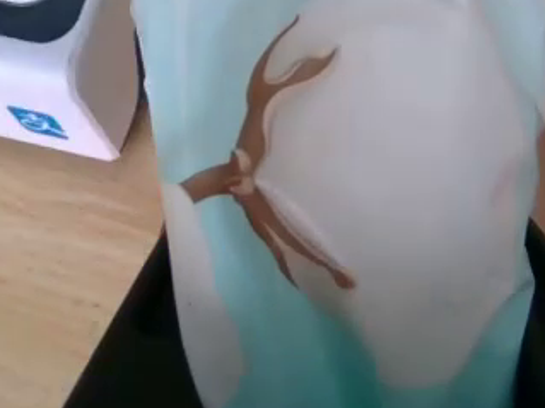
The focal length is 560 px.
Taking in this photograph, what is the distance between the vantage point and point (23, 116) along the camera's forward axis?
20.4 centimetres

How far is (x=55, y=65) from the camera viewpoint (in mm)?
177

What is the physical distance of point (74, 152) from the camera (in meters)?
0.221

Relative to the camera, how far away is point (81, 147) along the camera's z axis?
213mm

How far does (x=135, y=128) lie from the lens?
0.730 feet

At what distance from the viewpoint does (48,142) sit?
0.220m

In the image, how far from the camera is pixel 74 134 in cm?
20.4
